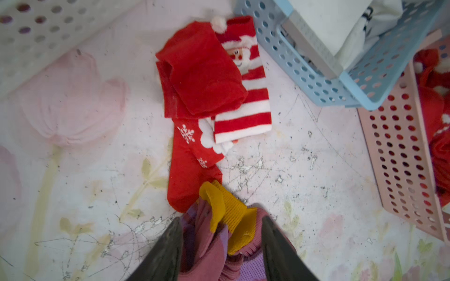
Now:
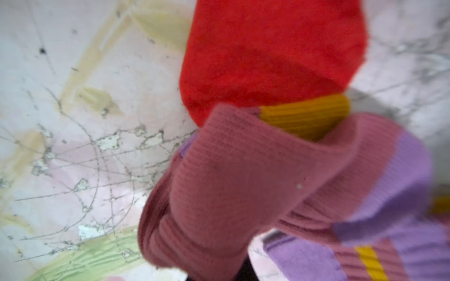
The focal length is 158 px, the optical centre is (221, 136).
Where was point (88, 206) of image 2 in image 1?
[127, 266]
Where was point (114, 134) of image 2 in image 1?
[141, 224]
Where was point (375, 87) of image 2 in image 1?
[230, 179]
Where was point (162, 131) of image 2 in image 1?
[161, 217]
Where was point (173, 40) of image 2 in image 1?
[162, 185]
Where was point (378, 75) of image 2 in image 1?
[230, 176]
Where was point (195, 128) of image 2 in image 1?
[174, 211]
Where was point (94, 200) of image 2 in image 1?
[130, 261]
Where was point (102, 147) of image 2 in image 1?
[136, 232]
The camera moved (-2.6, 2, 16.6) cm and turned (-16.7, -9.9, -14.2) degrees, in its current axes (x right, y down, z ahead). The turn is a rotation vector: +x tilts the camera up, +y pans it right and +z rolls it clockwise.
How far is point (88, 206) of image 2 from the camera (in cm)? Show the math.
Match in image 1: (127, 266)
Lens distortion: small, but non-square pixels can throw off triangulation
Estimated depth ≈ 10.6 cm
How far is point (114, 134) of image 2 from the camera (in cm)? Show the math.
Match in image 1: (141, 224)
Lens distortion: small, but non-square pixels can throw off triangulation
Estimated depth ≈ 8.7 cm
